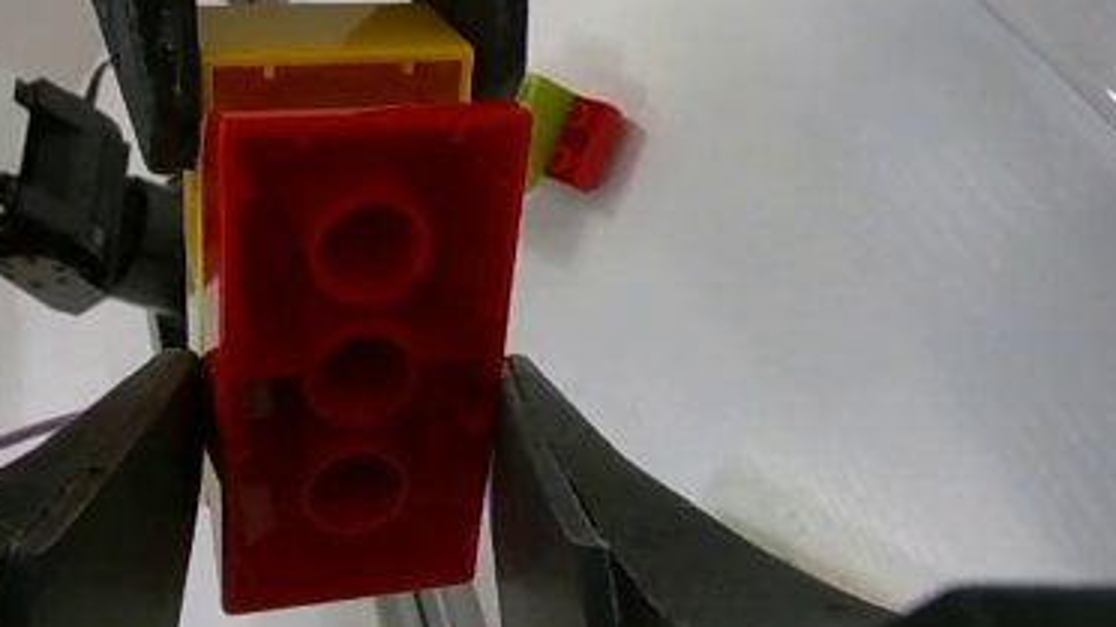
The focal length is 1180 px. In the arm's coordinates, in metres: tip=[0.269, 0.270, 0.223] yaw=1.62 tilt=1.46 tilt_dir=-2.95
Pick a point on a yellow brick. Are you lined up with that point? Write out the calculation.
Yellow brick: at (334, 49)
Where the gripper would land if it went straight down: (1057, 606)
Offset right in the image ≈ 0.026 m, after correcting for the viewing angle (in raw pixels, the point is left of the landing spot)
Offset up in the image ≈ 0.025 m
Image right, in the arm's axes = (cos(yaw), sin(yaw)) = (cos(1.62), sin(1.62)) = (-0.049, 0.999)
Image up, in the arm's axes = (-sin(yaw), cos(yaw)) = (-0.999, -0.049)
Move = offset right · image right + offset up · image up = 0.026 · (-0.049, 0.999) + 0.025 · (-0.999, -0.049) = (-0.026, 0.025) m
Target = tip + move = (0.269, 0.270) + (-0.026, 0.025) = (0.243, 0.295) m
Distance to move = √((-0.026)² + 0.025²) = 0.036 m
Lined up (within 0.02 m)? 0.036 ≥ 0.02, so no
